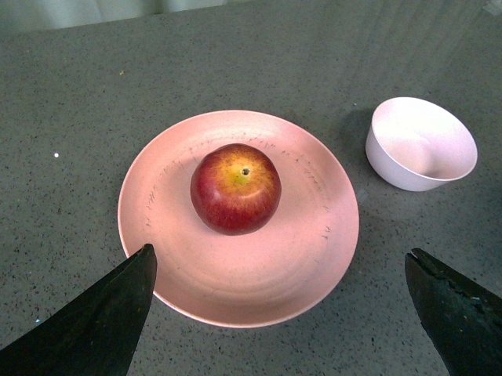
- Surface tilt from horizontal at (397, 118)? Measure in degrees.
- 64°
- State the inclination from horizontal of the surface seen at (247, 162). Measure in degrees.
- 6°
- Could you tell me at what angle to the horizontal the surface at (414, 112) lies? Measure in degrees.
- 70°
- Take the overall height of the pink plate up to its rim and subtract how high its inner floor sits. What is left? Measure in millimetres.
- 26 millimetres
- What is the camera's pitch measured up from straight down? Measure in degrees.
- 33°
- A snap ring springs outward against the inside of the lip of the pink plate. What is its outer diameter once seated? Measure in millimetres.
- 212 millimetres
